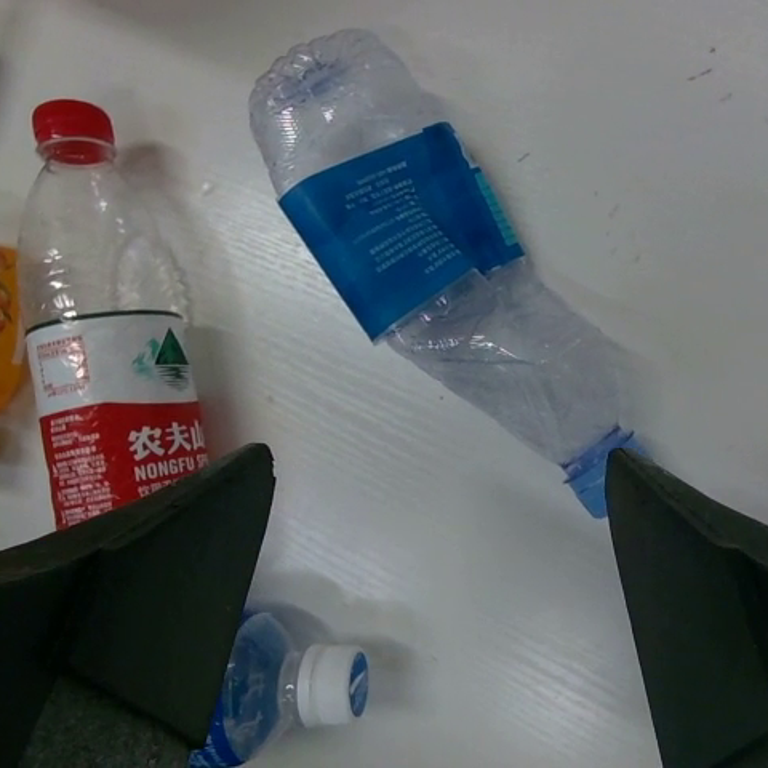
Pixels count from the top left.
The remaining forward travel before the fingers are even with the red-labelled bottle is 10.8 centimeters.
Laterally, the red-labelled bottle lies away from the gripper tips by 14.1 centimeters left.
